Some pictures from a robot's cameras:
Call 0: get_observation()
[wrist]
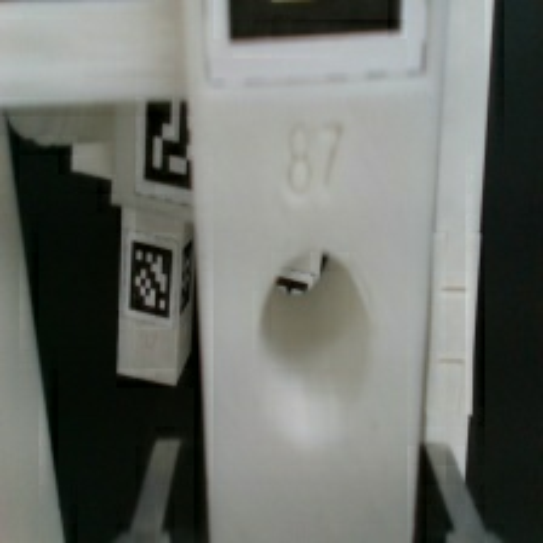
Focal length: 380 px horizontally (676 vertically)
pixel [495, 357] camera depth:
207 millimetres
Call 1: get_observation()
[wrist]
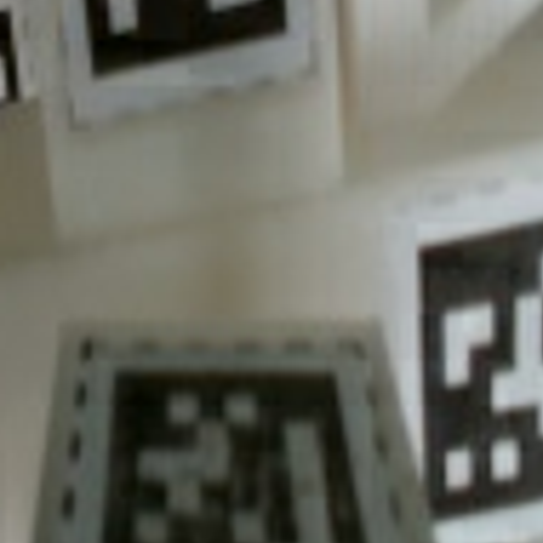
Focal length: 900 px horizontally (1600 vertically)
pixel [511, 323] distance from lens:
106 millimetres
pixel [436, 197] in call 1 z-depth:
102 millimetres
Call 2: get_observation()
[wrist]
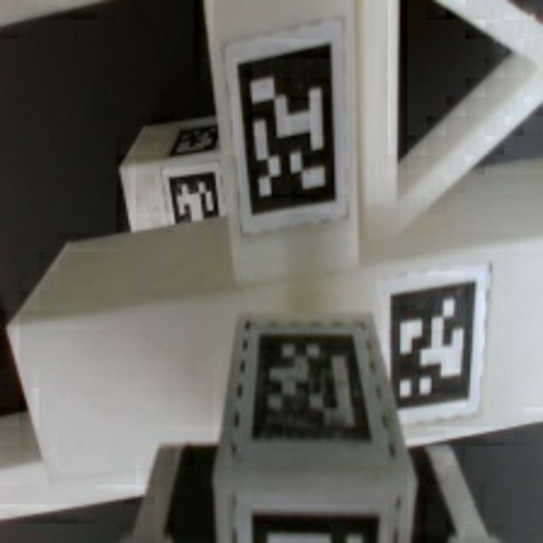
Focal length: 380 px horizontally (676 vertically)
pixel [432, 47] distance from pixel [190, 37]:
108 millimetres
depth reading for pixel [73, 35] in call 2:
177 millimetres
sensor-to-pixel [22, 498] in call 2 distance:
195 millimetres
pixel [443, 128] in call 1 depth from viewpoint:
104 millimetres
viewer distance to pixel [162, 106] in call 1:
95 millimetres
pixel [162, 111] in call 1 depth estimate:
95 millimetres
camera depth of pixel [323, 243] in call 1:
100 millimetres
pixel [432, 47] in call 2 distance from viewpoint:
170 millimetres
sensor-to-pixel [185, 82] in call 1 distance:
95 millimetres
